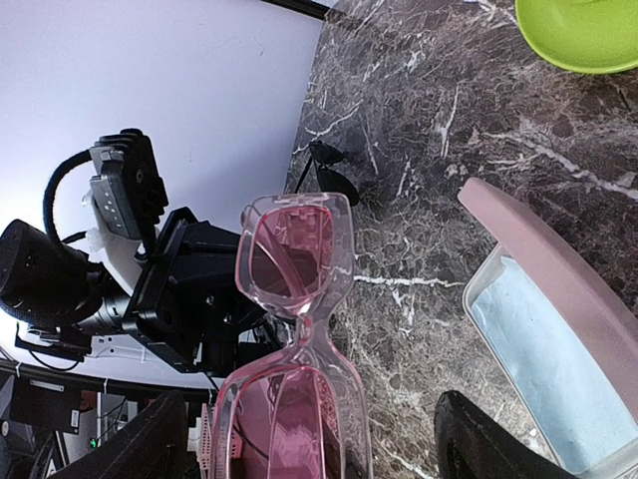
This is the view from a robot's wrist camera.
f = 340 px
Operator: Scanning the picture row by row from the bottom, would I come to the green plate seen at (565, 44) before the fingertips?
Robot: no
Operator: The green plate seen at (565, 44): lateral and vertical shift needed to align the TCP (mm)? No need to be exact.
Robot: 173 millimeters to the right, then 138 millimeters up
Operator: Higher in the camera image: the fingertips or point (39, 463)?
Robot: the fingertips
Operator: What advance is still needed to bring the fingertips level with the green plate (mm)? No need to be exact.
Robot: 140 millimeters
